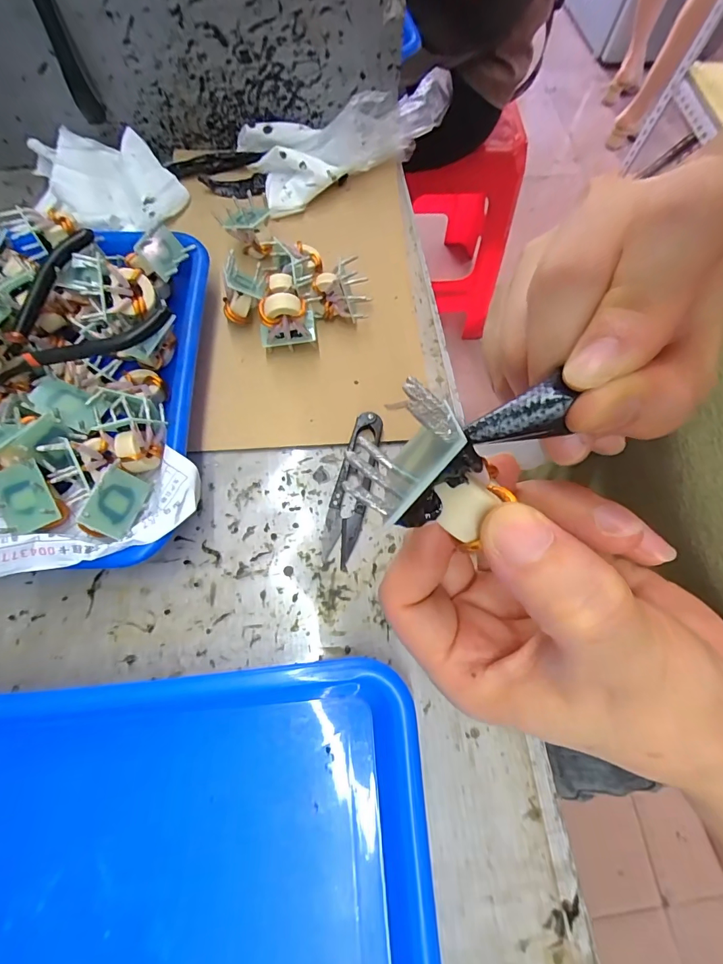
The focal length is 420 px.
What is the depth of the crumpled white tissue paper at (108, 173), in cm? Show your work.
Edge pixels: (39, 200), (189, 200)
Real size ≈ 12.5 cm
Apparent size = 189 - 39 = 150 px
Distance = focal length * real size / apparent size = 420 * 12.5 / 150 = 35.0 cm
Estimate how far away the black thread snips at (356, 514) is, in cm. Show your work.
Edge pixels: (365, 412), (327, 563)
Real size ≈ 10.2 cm
Apparent size = sqrt((365 - 327)^2 + (563 - 412)^2) = 156 px
Distance = focal length * real size / apparent size = 420 * 10.2 / 156 = 27.5 cm
